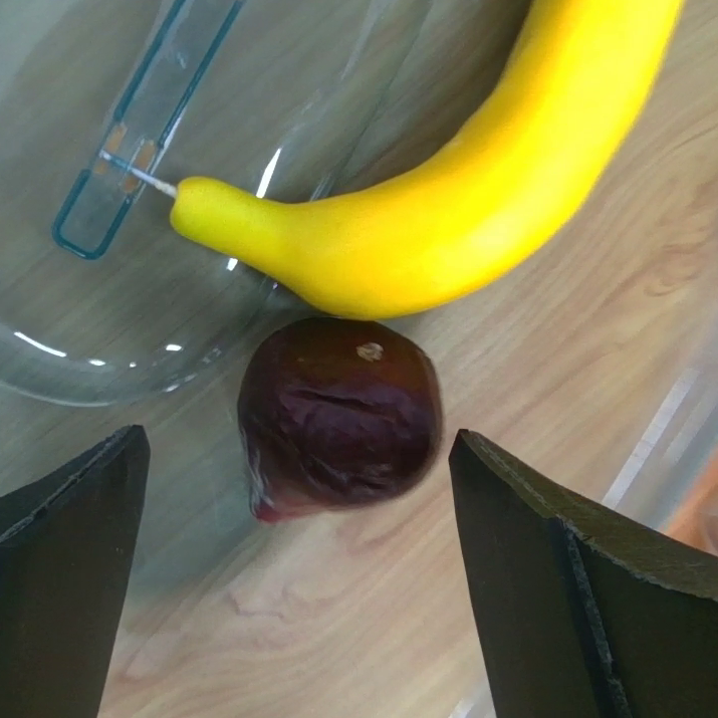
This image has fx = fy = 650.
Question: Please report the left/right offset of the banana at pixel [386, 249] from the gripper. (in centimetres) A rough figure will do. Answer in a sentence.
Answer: Measured sideways from the fingers, the position of the banana at pixel [386, 249] is 2 centimetres to the right.

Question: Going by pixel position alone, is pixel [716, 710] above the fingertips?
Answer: No.

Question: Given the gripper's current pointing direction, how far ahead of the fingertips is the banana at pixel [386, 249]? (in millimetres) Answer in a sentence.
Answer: Measured along the approach axis, the fingertips are short of the banana at pixel [386, 249] by 33 millimetres.

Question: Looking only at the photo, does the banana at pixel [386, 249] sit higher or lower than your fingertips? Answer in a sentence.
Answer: In the photo, the banana at pixel [386, 249] appears higher than the fingertips.

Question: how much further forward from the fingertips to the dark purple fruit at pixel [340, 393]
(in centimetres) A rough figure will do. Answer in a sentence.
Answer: The approach-axis offset between the TCP and the dark purple fruit at pixel [340, 393] is 1 centimetre.

